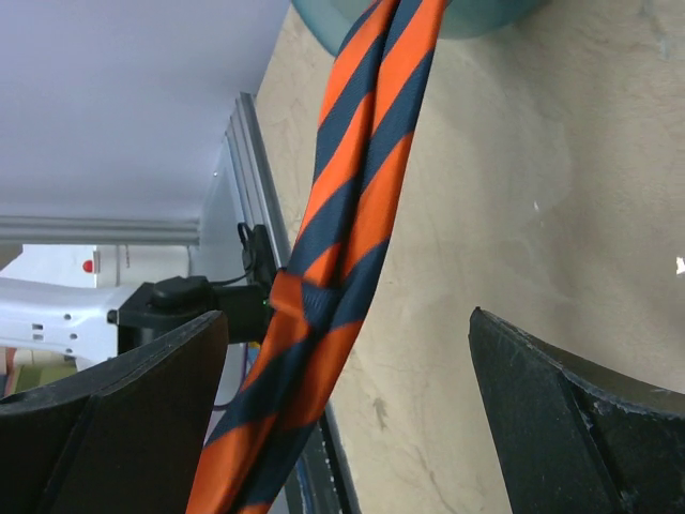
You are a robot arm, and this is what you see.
What's the z-distance of the surface at (45, 28) from the camera (cm)?
41.6 cm
Looking at this photo, is the surface at (634, 172) farther from the camera than the surface at (76, 163)? Yes or no?
No
What's the 3D distance the surface at (571, 121) to the surface at (634, 172) (cm)?
3.7 cm
checking depth order, the surface at (605, 474) or the surface at (571, 121) nearer the camera?
The surface at (605, 474)
Along the viewing direction, how far away is the surface at (227, 91) (cm)?
54.4 cm
